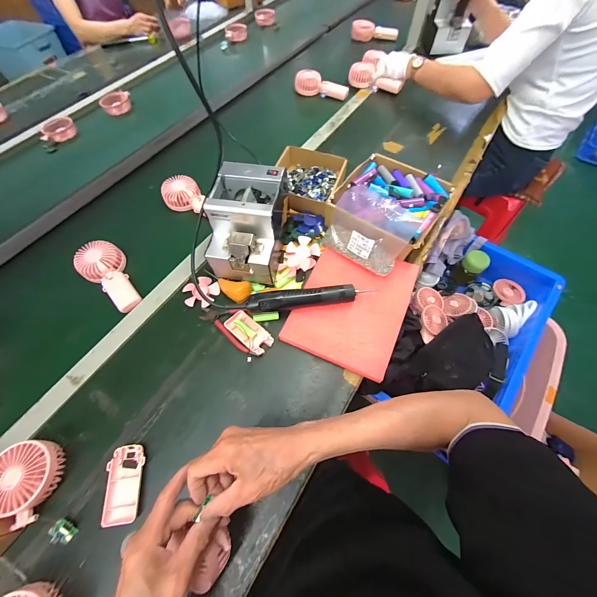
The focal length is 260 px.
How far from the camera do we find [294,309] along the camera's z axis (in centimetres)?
50.2

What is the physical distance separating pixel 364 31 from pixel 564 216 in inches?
69.88

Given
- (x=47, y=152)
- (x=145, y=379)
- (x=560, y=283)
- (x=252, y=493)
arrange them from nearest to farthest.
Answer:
(x=252, y=493) < (x=145, y=379) < (x=560, y=283) < (x=47, y=152)

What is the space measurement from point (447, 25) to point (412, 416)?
1241mm

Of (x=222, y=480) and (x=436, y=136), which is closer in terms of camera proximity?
(x=222, y=480)

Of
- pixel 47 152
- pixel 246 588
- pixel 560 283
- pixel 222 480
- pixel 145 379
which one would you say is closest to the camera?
pixel 222 480

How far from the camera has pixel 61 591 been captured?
0.336 metres

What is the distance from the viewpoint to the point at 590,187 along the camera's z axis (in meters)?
1.627

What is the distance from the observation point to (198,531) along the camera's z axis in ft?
0.875

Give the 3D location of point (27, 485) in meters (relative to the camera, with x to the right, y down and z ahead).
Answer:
(-0.379, 0.262, 0.368)

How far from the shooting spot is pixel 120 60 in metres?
1.040

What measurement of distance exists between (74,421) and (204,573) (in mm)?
310

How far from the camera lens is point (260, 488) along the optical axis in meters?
0.263

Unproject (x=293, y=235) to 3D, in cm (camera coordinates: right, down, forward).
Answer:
(-1.2, -14.2, 59.4)

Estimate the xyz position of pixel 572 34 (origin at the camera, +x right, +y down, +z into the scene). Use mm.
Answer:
(668, -642, 641)

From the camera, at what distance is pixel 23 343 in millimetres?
521

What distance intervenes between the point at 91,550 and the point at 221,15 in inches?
67.59

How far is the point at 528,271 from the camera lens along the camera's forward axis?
74.5cm

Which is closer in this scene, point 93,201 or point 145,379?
point 145,379

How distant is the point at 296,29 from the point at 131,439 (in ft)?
6.501

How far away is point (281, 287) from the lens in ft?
1.769

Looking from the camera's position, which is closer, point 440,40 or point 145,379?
point 145,379

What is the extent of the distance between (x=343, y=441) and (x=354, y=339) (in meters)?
0.213
